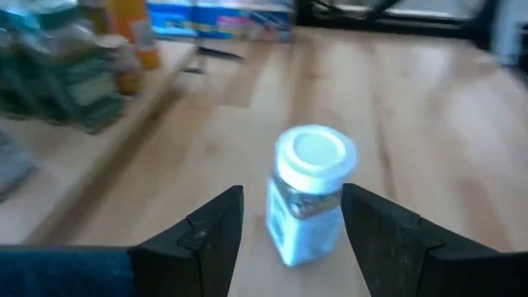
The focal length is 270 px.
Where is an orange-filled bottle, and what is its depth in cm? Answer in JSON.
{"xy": [129, 17], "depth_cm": 29.6}
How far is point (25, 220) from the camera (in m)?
0.185
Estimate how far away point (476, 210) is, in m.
0.248
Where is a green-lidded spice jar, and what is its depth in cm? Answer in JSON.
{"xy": [58, 40], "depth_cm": 19.6}
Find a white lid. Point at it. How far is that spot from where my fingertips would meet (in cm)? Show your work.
Where the fingertips would meet: at (290, 197), depth ~ 11.0 cm
White lid: at (316, 155), depth ~ 14.8 cm
Forward = object depth - fingertip depth = 14.8 - 11.0 = 3.8 cm
Right of the fingertips ~ 1.8 cm
Down from the fingertips ~ -1.7 cm
Total distance = sqrt(forward**2 + right**2 + down**2) = sqrt(3.8**2 + 1.8**2 + (-1.7)**2) = 4.5 cm
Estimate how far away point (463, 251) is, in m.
0.056
